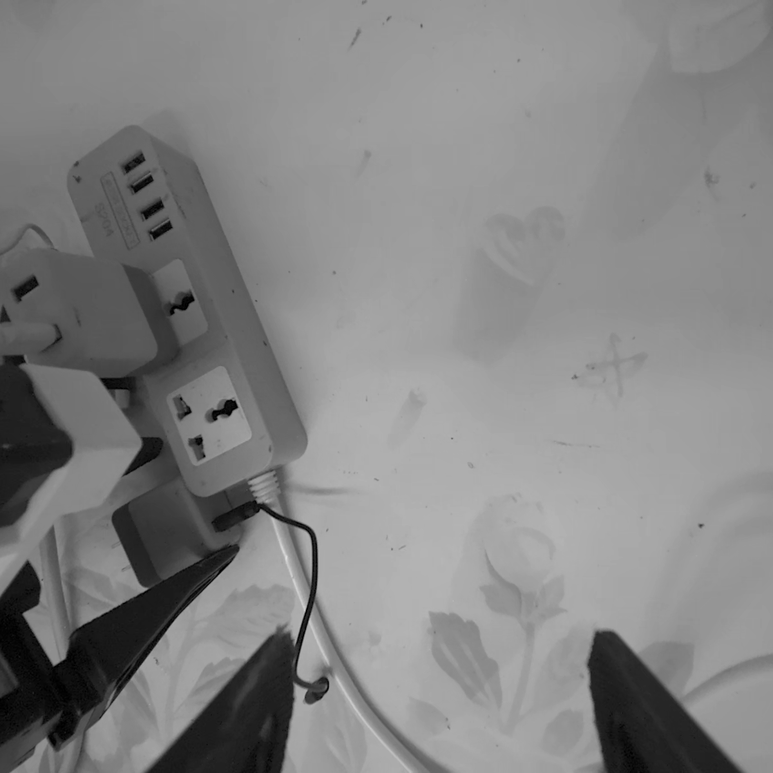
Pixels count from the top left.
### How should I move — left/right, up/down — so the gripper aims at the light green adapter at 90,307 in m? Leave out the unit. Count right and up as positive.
[-0.133, 0.046]

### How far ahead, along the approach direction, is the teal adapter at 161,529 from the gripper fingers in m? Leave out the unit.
0.100

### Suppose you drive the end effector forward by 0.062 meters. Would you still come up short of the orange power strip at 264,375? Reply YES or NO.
YES

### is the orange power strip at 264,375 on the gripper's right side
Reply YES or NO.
NO

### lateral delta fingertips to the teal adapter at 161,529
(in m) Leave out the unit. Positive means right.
-0.138

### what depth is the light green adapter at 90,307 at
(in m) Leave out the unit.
0.162

